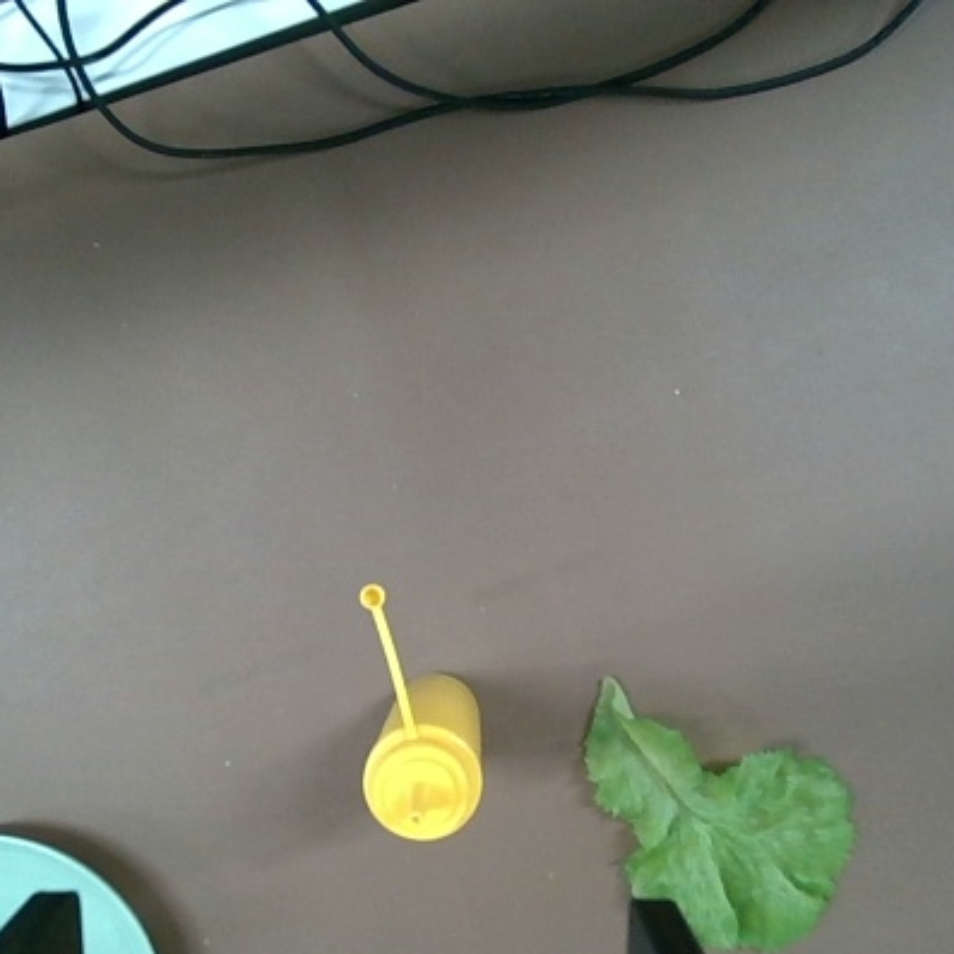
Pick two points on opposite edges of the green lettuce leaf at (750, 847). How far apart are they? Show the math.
Real size ≈ 13.6 cm
Edge pixels: (597, 787), (834, 880)
Size in the image = √((834 − 597)² + (880 − 787)²) = 255 px
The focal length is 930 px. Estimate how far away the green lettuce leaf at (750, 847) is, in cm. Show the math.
Distance = focal length × real size ÷ size in the image = 930 × 13.6 ÷ 255 = 49.6 cm
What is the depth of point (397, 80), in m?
0.491
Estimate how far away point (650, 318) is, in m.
0.493
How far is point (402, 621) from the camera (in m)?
0.508
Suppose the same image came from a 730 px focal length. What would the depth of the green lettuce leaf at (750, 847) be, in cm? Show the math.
Distance = focal length × real size ÷ size in the image = 730 × 13.6 ÷ 255 = 38.9 cm
